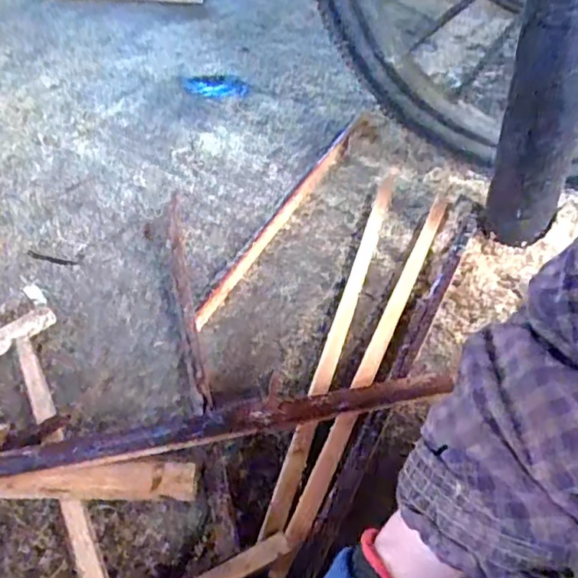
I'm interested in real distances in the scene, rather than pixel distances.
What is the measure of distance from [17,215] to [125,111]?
1.017 ft

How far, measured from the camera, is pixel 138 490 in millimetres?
481

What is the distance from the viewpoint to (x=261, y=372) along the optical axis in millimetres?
595

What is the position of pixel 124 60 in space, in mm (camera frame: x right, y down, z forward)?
(-340, -474, 1189)

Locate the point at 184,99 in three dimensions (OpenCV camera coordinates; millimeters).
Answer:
(-191, -345, 1045)

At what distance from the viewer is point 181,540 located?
0.473m

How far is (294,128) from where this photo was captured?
3.132 feet

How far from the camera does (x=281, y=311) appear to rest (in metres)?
0.656

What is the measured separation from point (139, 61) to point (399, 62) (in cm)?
64.9

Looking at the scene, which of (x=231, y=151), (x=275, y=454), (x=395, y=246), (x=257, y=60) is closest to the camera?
(x=275, y=454)

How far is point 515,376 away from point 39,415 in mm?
471

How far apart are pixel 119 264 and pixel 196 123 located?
14.13 inches

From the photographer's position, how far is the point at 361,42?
715 millimetres

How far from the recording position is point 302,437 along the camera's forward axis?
1.707ft

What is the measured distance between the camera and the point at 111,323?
65.8 cm

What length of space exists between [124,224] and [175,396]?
0.314 meters

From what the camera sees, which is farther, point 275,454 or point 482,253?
point 482,253

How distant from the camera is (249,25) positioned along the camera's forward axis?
134.4 centimetres

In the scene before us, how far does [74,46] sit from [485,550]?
4.386 ft

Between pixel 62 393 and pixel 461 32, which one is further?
pixel 461 32

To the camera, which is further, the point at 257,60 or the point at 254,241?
the point at 257,60

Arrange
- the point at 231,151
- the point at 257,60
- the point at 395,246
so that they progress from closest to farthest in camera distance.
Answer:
1. the point at 395,246
2. the point at 231,151
3. the point at 257,60

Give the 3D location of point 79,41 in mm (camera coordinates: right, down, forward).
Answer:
(-471, -556, 1290)
